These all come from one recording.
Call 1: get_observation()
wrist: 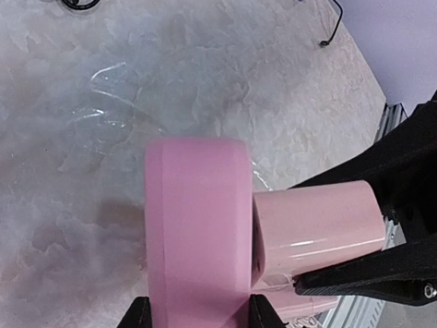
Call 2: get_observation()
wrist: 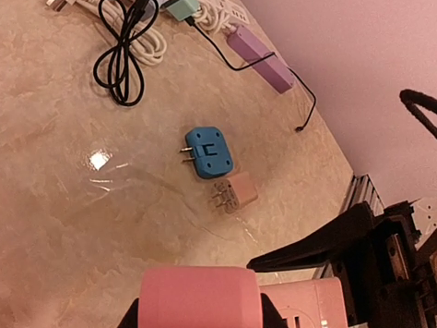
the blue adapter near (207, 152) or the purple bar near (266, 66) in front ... The blue adapter.
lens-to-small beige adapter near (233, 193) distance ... 15.6 inches.
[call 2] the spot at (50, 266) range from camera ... 9.5 inches.
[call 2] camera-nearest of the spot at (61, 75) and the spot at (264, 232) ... The spot at (61, 75).
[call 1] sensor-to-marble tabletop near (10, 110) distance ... 7.3 inches.
